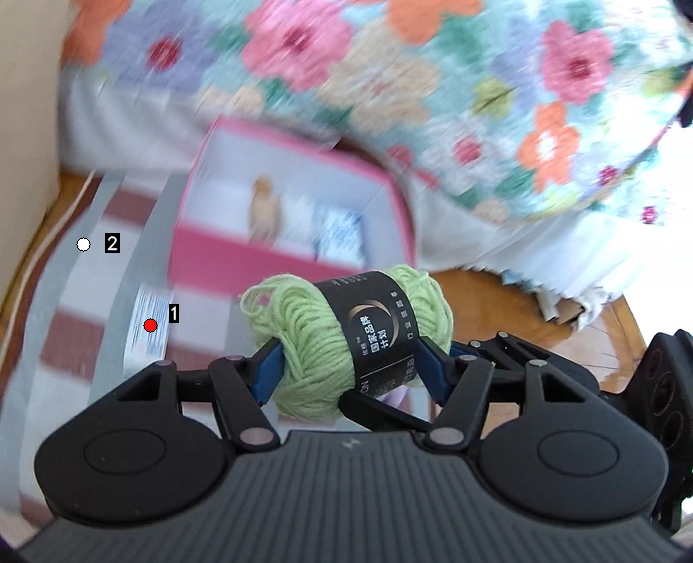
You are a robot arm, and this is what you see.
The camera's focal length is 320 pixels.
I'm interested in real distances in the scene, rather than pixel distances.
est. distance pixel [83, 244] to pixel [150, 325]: 14.7 centimeters
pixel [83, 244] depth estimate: 28.5 centimeters
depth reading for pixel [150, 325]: 26.9 centimeters
